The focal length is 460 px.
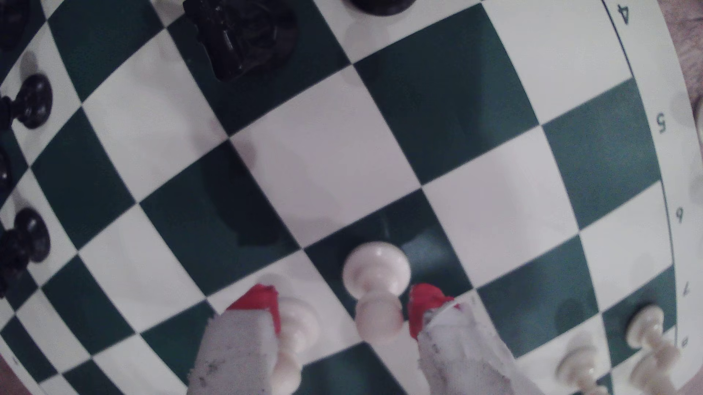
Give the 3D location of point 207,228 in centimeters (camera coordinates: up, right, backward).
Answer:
(-0.6, -4.7, -12.3)

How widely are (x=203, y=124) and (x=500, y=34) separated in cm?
8.1

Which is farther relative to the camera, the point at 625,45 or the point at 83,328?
the point at 83,328

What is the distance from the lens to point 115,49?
0.334ft

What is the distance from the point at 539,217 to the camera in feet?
0.405

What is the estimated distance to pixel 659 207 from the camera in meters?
0.123

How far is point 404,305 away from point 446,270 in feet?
0.055

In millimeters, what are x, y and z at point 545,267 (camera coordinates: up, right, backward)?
(-19, 54, -130)

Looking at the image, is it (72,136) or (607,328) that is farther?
(607,328)

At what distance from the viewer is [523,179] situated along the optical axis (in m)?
0.119

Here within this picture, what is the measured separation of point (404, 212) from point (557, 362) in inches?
3.38

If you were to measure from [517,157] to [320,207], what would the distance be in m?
0.055

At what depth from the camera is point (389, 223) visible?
0.404 feet

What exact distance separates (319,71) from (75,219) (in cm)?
9.5

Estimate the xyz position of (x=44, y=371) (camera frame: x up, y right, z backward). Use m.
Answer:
(-0.084, -0.166, -0.151)

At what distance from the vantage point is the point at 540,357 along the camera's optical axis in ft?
0.472

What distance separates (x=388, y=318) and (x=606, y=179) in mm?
77

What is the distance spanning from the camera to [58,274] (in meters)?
0.129

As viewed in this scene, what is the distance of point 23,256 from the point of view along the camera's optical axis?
10.8 cm

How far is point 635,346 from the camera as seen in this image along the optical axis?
14.0 cm

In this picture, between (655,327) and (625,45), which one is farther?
(655,327)
